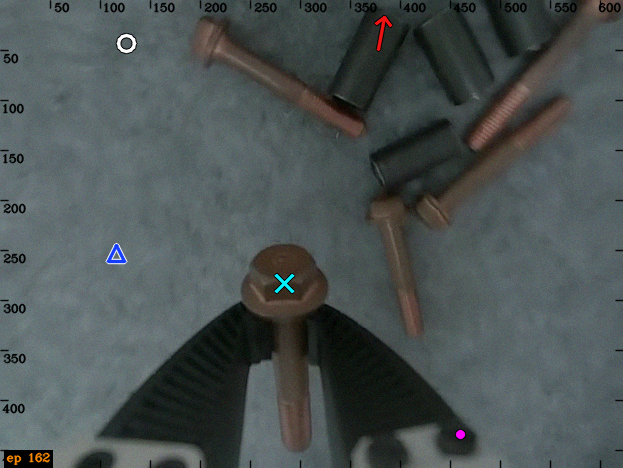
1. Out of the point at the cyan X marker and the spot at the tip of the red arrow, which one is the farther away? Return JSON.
{"result": "spot at the tip of the red arrow"}
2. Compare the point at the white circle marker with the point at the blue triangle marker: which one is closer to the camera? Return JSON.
{"result": "point at the white circle marker"}
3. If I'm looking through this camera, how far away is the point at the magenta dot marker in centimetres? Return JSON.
{"result_cm": 7.8}
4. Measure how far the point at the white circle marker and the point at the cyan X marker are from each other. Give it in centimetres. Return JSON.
{"result_cm": 12.8}
